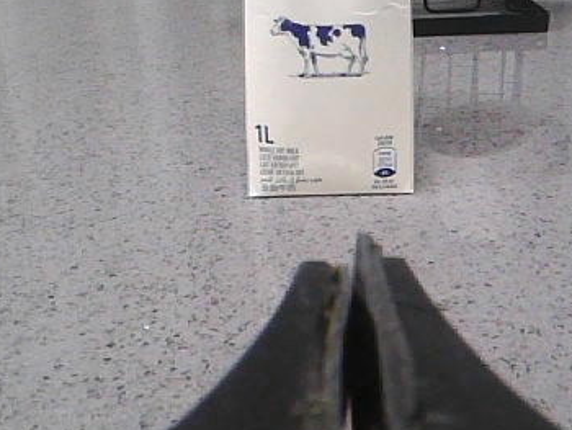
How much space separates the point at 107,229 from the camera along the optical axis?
343mm

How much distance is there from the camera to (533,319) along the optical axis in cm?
27.2

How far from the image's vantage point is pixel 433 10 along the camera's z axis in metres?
0.63

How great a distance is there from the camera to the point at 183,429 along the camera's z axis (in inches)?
2.95

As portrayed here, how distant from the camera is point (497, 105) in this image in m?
0.45

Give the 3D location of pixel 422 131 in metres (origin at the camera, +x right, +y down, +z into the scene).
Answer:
(0.073, -0.044, 0.423)

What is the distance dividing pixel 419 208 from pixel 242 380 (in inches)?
10.60

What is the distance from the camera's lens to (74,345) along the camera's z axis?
0.28 metres

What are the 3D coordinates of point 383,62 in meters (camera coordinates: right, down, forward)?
(0.040, -0.063, 0.325)

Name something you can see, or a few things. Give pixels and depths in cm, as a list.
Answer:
- milk carton (327,0): 31.0 cm

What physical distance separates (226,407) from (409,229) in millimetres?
257

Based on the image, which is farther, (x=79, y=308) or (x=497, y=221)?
(x=497, y=221)

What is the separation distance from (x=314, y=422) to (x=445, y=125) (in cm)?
37.2

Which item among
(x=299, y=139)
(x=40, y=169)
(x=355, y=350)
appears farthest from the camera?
(x=40, y=169)

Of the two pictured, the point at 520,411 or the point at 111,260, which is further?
the point at 111,260

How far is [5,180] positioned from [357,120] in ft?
0.57

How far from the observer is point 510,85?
1.587ft

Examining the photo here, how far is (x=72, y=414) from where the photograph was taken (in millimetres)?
247
